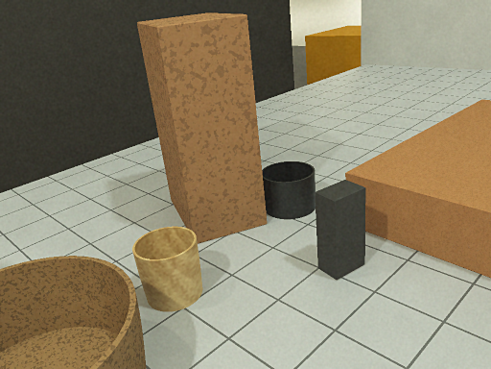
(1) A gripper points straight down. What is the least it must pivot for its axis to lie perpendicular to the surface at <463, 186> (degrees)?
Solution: 0
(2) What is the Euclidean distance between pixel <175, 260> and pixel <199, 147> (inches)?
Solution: 3.6
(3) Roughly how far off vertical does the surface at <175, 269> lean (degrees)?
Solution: 1
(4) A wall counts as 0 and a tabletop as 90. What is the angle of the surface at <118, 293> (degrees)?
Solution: 4
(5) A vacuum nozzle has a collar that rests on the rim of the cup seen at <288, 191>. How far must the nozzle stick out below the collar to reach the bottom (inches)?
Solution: 1.2
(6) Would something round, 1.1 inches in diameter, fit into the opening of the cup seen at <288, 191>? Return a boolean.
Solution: True
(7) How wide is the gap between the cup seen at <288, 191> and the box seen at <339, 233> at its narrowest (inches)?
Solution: 2.5
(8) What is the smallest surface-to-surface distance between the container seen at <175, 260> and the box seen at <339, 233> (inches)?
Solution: 3.1
